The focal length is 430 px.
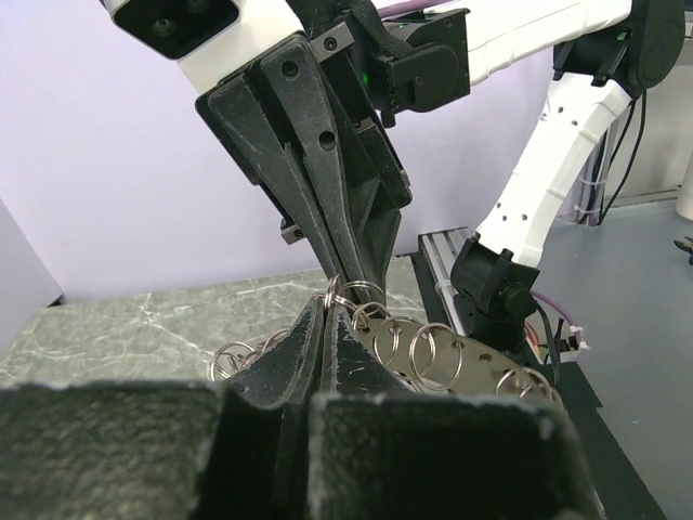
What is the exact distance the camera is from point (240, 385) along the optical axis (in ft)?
0.252

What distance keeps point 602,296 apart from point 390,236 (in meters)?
0.514

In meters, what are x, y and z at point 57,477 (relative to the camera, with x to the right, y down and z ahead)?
(-0.020, 0.015, 0.029)

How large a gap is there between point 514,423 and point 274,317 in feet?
2.157

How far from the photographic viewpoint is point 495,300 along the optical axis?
1.526ft

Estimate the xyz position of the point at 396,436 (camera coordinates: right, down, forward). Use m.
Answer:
(0.004, 0.013, 0.031)

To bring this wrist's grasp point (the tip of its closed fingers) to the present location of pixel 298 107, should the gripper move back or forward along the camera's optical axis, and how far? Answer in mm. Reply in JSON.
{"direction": "forward", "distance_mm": 32}

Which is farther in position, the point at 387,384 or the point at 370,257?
the point at 370,257

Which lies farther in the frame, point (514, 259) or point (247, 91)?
point (514, 259)

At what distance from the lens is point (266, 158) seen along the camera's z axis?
18.7 centimetres

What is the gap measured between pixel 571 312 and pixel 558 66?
1.065 feet

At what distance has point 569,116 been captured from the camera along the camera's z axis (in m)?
0.415

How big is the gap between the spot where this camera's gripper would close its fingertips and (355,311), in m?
0.019

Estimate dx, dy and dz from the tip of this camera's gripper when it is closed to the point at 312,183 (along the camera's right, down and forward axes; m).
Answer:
(-0.008, -0.052, 0.036)

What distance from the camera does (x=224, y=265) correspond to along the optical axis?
2.684ft

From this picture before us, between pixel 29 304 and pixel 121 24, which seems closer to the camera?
pixel 121 24

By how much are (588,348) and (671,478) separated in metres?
0.163

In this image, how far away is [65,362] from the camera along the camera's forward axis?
657mm

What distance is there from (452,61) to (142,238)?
0.672 metres

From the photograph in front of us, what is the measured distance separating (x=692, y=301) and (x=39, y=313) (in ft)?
3.466

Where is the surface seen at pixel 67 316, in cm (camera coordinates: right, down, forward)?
(-50.2, 9.8, 76.0)

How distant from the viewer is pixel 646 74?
38.4 cm

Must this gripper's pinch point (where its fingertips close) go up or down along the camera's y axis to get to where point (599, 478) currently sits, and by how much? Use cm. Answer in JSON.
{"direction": "down", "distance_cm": 18.7}

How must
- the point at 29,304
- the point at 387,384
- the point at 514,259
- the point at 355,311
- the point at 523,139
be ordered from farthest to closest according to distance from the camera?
the point at 29,304, the point at 523,139, the point at 514,259, the point at 355,311, the point at 387,384

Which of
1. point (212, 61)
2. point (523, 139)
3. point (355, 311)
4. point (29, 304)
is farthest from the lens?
point (29, 304)

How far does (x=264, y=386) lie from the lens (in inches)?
3.07

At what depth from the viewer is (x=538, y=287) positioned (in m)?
0.632
